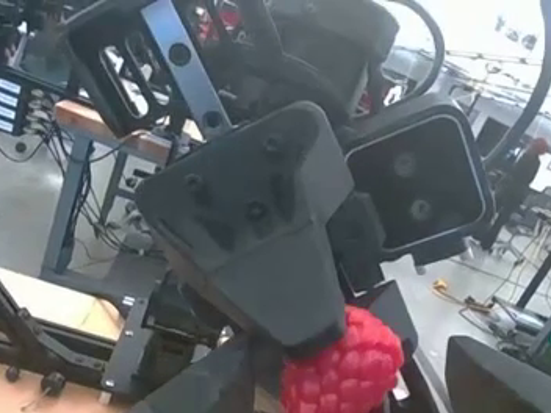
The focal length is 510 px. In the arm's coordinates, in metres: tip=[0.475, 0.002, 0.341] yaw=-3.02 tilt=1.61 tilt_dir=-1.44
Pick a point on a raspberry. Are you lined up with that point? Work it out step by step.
Raspberry: at (337, 384)
Spot straight below the gripper: (344, 365)
Offset right in the image: about 0.000 m
Offset up in the image: about -0.004 m
Image right, in the arm's axes = (cos(yaw), sin(yaw)) = (cos(-3.02), sin(-3.02)) = (-0.993, -0.121)
Image up, in the arm's axes = (-sin(yaw), cos(yaw)) = (0.121, -0.993)
Move = offset right * image right + offset up * image up = 0.000 * (-0.993, -0.121) + (-0.004) * (0.121, -0.993) = (0.000, 0.004) m
New position = tip + move = (0.475, 0.002) + (0.000, 0.004) = (0.475, 0.006) m
Distance to move = sqrt(0.000^2 + 0.004^2) = 0.004 m
Lined up (within 0.02 m)? 0.004 < 0.02, so yes
